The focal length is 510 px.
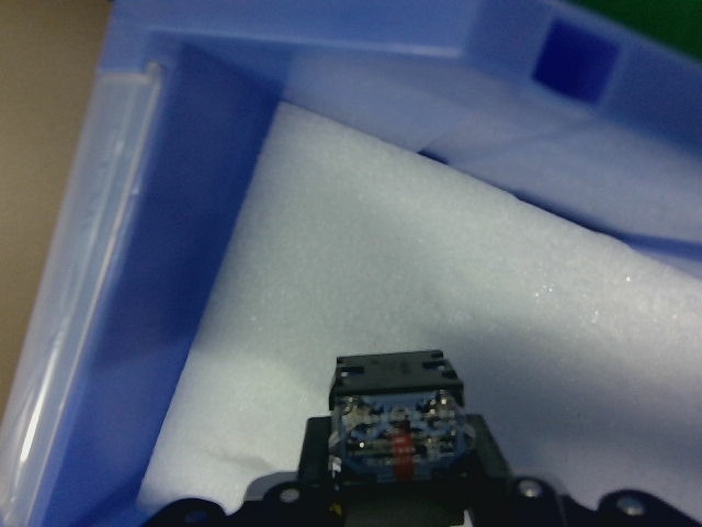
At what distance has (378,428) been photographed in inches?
5.16

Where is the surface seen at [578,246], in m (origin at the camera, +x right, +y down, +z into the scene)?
(0.081, -0.007, 0.184)

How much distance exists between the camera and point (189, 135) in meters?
0.152

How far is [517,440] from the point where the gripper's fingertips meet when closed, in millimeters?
62

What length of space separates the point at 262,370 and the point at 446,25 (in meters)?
0.150

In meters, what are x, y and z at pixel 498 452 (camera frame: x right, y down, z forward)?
(0.036, 0.046, 0.125)

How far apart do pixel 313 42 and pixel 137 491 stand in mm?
187

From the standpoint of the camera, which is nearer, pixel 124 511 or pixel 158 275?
pixel 158 275

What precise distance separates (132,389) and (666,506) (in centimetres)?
15.8

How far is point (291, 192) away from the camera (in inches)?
7.19

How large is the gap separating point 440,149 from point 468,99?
0.065m

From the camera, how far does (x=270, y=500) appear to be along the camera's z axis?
0.107 metres

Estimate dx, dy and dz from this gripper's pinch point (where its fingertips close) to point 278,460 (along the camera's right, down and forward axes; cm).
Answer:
(-4.2, 1.9, 3.8)

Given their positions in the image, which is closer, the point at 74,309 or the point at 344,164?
the point at 74,309

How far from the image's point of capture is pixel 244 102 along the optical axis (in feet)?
0.540

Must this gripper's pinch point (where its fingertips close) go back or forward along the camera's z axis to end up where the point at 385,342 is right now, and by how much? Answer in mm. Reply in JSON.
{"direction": "forward", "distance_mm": 30}

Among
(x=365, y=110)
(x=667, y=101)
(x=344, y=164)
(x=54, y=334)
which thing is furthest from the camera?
(x=344, y=164)

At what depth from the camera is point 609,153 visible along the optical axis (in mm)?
88

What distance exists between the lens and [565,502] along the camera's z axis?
4.14 inches

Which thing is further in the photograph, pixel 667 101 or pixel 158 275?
pixel 158 275

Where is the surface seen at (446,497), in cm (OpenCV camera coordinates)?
(2.0, 5.0, 10.9)

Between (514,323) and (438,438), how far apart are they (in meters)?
0.075

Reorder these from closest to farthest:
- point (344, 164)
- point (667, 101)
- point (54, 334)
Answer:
point (667, 101) < point (54, 334) < point (344, 164)

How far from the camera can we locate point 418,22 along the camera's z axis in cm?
7.5

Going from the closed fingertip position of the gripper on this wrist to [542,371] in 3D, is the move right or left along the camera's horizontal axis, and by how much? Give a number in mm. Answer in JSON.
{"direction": "right", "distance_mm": 58}

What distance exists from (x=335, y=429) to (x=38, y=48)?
0.187 m

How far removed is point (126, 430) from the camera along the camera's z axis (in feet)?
0.598
